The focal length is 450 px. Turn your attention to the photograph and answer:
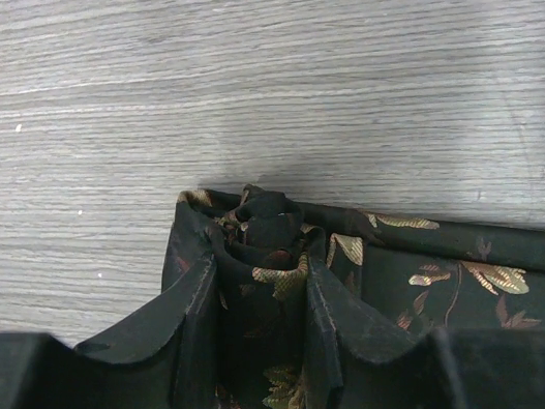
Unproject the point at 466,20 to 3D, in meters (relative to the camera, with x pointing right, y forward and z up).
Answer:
(0.062, 0.143, 0.058)

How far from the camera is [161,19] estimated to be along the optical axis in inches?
6.60

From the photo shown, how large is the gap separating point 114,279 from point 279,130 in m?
0.103

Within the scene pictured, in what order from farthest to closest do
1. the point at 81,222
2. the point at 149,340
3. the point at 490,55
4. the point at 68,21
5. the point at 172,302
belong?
1. the point at 81,222
2. the point at 68,21
3. the point at 490,55
4. the point at 172,302
5. the point at 149,340

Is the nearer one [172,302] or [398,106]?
[172,302]

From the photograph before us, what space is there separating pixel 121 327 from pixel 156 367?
20mm

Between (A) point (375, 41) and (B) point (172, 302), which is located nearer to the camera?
(B) point (172, 302)

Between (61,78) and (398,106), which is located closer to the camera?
(398,106)

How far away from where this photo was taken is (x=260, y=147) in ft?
0.559

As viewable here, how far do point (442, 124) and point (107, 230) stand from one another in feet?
0.470

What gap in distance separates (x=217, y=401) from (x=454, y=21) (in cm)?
13.8

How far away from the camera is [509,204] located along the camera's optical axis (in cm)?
15.3

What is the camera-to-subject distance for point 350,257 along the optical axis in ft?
0.541

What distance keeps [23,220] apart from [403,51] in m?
0.180

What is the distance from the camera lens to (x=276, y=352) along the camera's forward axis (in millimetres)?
119

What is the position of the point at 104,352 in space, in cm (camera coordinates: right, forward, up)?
(-2.6, 6.9, -2.3)

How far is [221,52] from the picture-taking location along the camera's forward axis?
165 millimetres

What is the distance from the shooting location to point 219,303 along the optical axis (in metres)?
0.120

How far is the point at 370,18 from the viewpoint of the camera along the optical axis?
15.0 centimetres

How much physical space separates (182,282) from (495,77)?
11.7 centimetres

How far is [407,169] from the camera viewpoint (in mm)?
159

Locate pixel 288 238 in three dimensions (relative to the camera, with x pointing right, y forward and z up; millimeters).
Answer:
(5, 133, -10)

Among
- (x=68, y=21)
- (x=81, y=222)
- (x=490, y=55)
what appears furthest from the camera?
(x=81, y=222)
